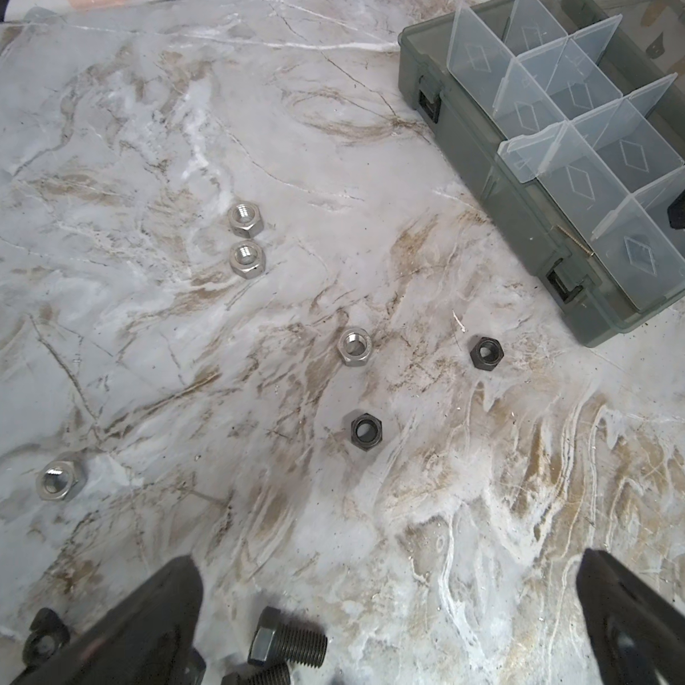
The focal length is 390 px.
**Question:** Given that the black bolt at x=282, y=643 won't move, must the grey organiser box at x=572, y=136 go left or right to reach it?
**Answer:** left

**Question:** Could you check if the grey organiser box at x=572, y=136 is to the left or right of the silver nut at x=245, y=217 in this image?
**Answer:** right

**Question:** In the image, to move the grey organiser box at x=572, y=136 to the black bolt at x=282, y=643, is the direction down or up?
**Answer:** down

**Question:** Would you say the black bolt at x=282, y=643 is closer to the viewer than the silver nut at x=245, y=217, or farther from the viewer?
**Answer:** closer

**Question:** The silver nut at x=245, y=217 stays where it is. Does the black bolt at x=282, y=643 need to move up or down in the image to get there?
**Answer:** up

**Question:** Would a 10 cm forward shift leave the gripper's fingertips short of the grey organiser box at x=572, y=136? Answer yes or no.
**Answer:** yes

